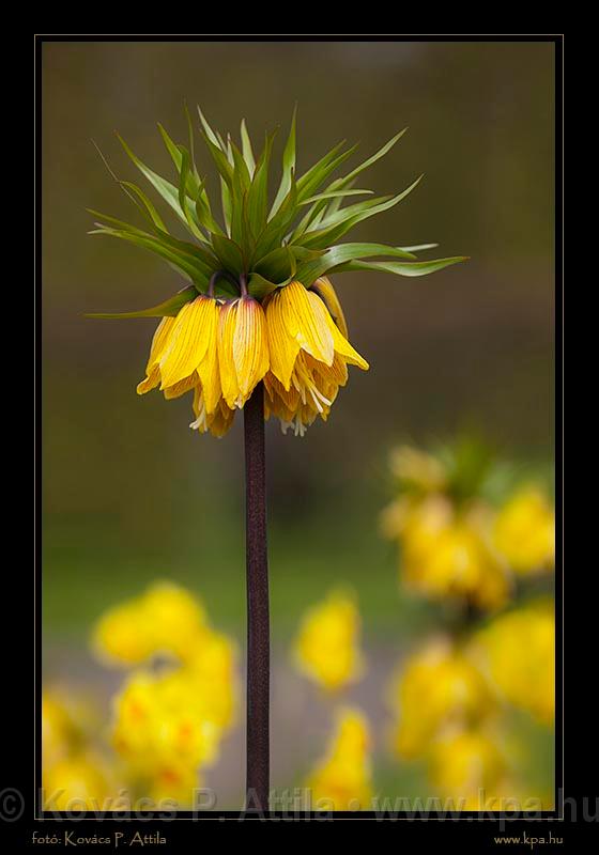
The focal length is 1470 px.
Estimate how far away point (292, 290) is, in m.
0.62
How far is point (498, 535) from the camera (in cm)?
91.2
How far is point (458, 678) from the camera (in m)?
0.90
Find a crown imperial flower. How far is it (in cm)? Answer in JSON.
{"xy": [256, 278], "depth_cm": 62.1}
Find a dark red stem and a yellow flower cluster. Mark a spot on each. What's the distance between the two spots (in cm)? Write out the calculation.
Dark red stem: at (257, 607), depth: about 60.4 cm
Yellow flower cluster: at (255, 355), depth: about 61.6 cm
Gap across the image: about 10.5 cm
Depth gap = 61.6 - 60.4 = 1.2 cm
Total distance = sqrt(gap across the image^2 + depth gap^2) = sqrt(10.5^2 + 1.2^2) = 10.6 cm
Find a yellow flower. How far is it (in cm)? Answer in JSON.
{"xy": [305, 355], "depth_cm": 63.8}
